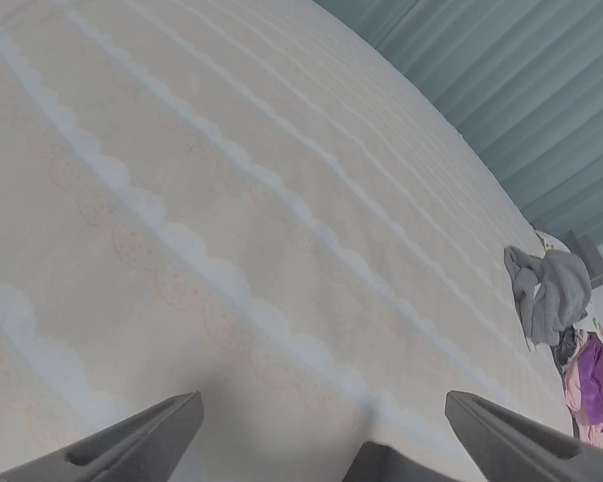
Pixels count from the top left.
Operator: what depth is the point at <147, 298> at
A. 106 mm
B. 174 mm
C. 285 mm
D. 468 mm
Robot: A.
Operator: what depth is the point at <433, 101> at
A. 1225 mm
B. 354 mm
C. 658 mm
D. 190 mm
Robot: A.
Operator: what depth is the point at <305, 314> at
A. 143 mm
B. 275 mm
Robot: A.
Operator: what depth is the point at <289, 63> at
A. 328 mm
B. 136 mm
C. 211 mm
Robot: A.
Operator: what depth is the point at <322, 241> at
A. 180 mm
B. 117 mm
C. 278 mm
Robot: A.
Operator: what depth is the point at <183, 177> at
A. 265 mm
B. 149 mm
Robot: B.
